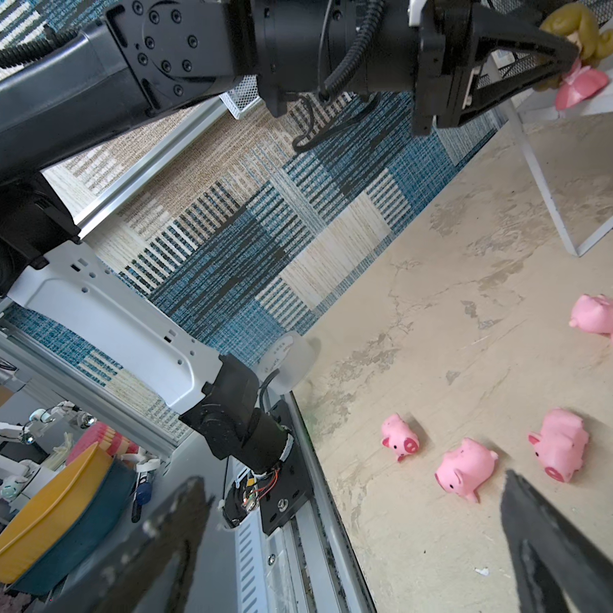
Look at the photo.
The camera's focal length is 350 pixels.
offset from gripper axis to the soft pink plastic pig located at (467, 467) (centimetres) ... right 9.0, then down 14.1
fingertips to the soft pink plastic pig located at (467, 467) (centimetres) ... 20.8
